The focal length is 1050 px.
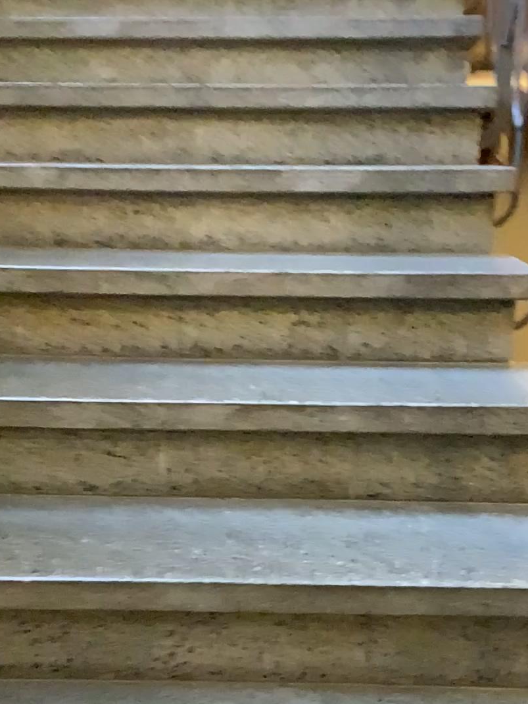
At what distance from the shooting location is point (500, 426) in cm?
160

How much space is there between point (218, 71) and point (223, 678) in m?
1.64

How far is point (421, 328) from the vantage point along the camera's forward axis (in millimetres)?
1891

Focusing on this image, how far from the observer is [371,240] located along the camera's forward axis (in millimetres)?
2127

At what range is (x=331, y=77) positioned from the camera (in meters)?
2.57

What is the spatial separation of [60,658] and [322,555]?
38 cm

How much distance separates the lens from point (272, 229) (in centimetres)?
217

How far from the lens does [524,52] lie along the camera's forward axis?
2.07 meters

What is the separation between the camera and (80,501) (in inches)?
64.1

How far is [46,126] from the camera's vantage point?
8.04 ft

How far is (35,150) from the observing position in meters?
2.38

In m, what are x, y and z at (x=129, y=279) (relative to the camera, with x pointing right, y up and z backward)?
(-0.26, 0.14, -2.04)

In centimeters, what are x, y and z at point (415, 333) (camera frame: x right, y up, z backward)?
(27, 3, -188)

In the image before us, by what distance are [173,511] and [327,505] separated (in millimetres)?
243

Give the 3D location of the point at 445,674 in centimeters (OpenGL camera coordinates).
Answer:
(25, -44, -139)

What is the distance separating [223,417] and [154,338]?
309 millimetres
